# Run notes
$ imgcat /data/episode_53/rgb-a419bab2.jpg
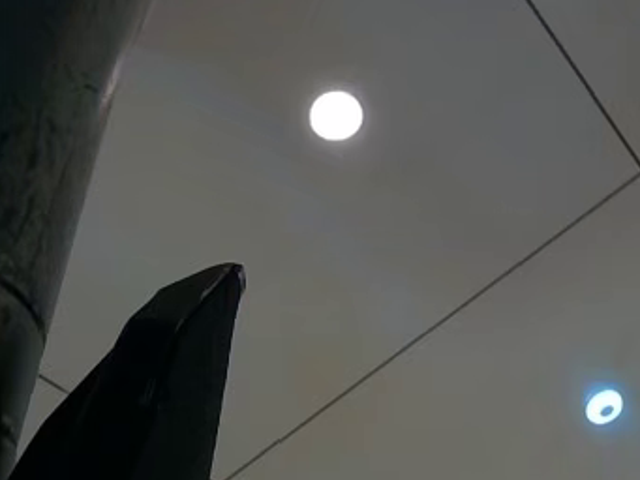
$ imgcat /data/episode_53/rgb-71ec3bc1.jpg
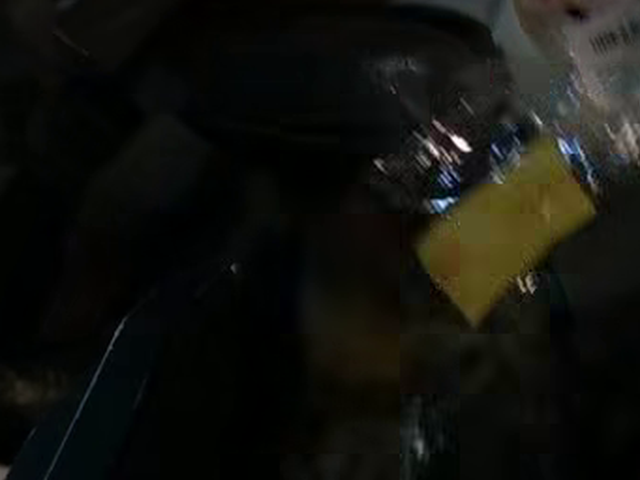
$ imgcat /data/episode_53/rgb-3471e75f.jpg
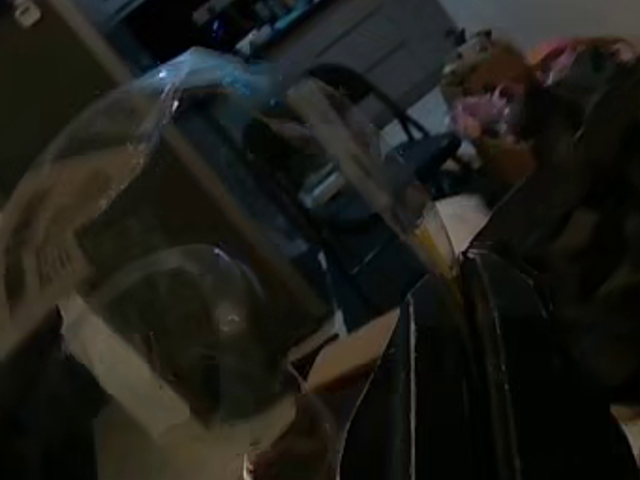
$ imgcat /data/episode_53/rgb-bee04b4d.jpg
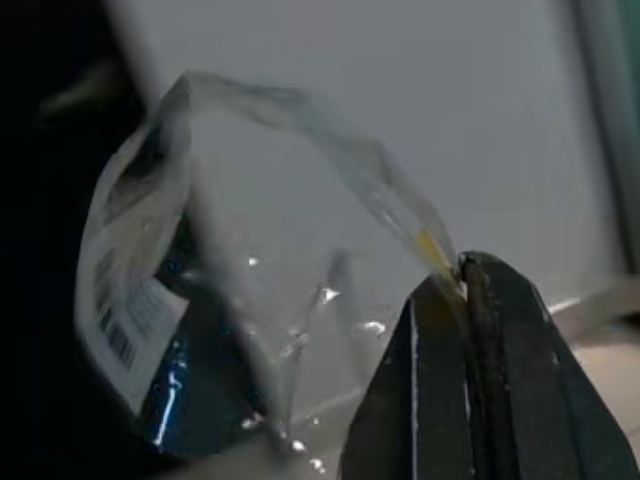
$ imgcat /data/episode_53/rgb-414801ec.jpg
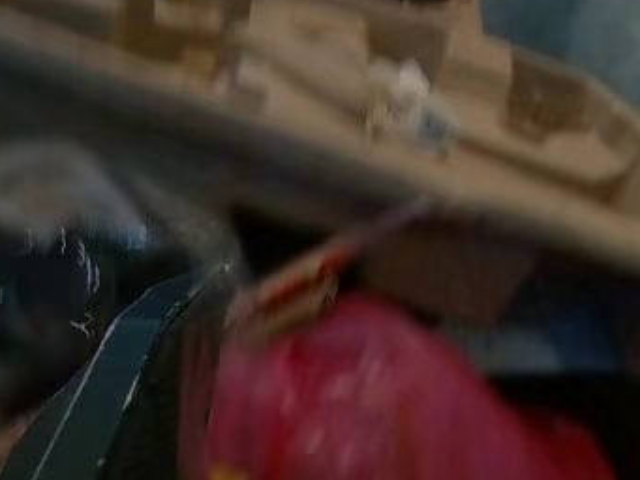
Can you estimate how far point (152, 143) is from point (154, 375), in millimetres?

151

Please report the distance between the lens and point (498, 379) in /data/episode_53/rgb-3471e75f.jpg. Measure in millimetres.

76

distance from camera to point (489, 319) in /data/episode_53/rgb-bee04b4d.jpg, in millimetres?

86

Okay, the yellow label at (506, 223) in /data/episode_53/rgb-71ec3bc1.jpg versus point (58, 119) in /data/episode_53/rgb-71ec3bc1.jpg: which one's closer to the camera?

yellow label at (506, 223) in /data/episode_53/rgb-71ec3bc1.jpg

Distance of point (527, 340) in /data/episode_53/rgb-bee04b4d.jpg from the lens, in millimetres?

83

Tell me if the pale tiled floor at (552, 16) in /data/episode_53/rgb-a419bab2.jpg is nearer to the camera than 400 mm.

No

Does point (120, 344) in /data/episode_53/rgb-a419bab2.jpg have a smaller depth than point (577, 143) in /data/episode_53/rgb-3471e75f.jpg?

Yes

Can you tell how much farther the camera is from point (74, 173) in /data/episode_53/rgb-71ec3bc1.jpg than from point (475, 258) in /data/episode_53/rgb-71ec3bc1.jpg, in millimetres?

46

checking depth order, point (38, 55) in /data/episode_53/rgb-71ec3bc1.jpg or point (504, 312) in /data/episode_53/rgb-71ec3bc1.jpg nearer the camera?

point (504, 312) in /data/episode_53/rgb-71ec3bc1.jpg

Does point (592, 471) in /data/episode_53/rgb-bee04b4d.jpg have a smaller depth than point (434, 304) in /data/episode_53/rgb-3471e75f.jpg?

Yes

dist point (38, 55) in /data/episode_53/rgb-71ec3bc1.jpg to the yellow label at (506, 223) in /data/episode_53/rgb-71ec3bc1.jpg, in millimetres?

148

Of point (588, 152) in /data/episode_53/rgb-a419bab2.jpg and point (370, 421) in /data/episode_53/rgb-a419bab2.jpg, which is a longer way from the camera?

point (370, 421) in /data/episode_53/rgb-a419bab2.jpg

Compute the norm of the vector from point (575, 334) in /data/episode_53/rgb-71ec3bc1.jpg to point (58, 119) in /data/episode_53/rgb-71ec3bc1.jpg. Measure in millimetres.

117

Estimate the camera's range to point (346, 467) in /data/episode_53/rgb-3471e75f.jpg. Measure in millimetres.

78

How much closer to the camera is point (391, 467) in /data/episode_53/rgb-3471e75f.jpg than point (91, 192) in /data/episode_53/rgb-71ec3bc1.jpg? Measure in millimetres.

92

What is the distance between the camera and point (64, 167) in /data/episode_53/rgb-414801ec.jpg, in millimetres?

229

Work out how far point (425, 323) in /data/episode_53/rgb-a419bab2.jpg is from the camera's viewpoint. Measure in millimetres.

745

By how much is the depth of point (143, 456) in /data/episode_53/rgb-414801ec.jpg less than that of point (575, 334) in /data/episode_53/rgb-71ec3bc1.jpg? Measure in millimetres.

28

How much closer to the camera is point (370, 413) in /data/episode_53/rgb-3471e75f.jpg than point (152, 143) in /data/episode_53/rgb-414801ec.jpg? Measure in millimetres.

146

